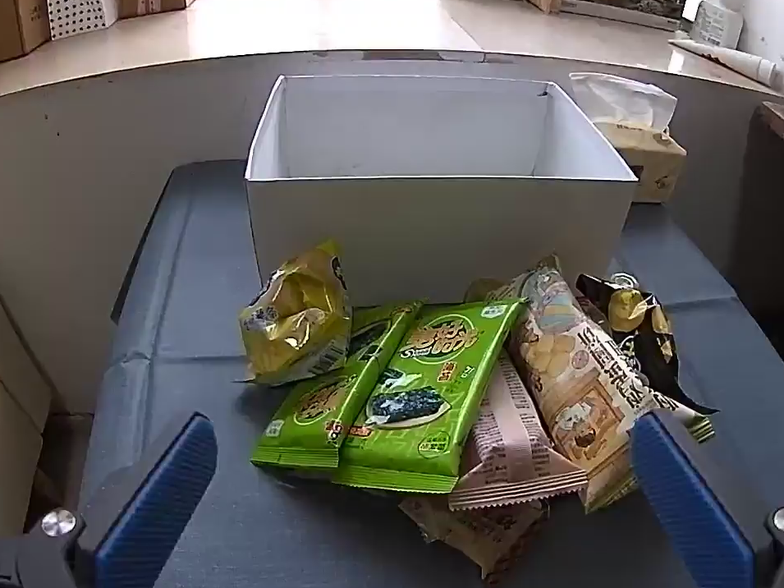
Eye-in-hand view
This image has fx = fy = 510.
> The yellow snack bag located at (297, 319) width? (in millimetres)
Roughly 75 mm
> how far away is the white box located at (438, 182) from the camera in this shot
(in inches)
Roughly 13.3 in
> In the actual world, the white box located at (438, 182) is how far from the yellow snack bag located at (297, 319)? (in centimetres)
Roughly 13.0 cm
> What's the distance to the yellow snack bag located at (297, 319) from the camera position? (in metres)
Roughly 0.309 m
